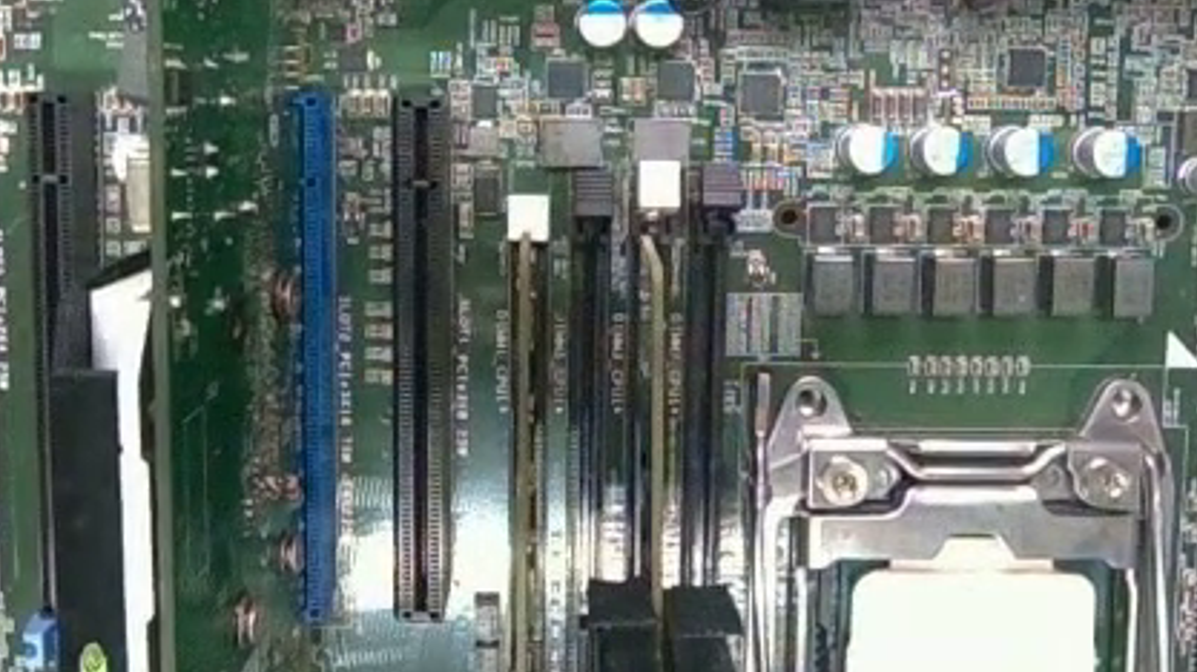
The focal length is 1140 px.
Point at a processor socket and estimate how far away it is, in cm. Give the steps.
Position in the image: (980, 595)
Edges: (849, 649), (1096, 642)
Apparent size = sqrt((1096 - 849)**2 + (649 - 642)**2) = 247 px
Actual size ~ 4.3 cm
Depth = focal length * actual size / apparent size = 1140 * 4.3 / 247 = 19.8 cm
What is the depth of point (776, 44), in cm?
19.6
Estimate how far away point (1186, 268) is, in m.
0.200
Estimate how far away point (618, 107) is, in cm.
19.7
